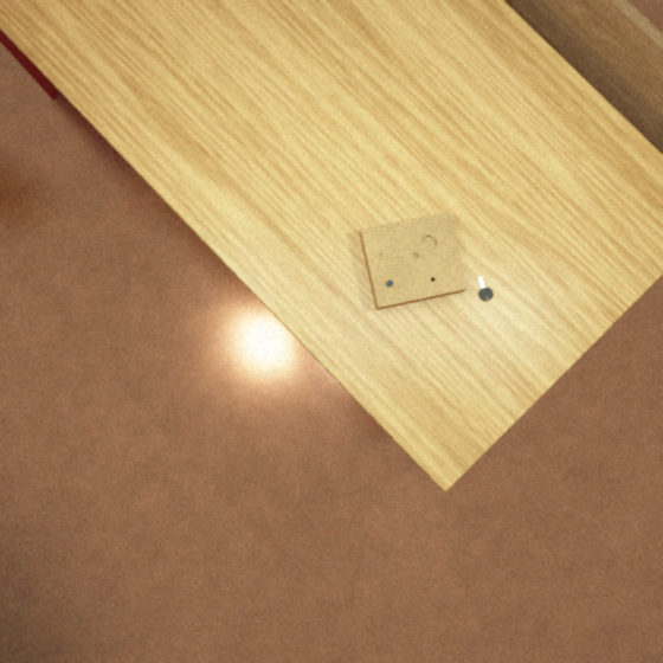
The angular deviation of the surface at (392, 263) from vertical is 90°.
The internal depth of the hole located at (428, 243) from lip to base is 6 millimeters.
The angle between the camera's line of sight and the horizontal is 84°.
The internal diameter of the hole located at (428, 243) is 28 millimeters.
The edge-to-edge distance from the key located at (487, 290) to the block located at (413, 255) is 28 millimeters.
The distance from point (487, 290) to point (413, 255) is 147 millimeters.
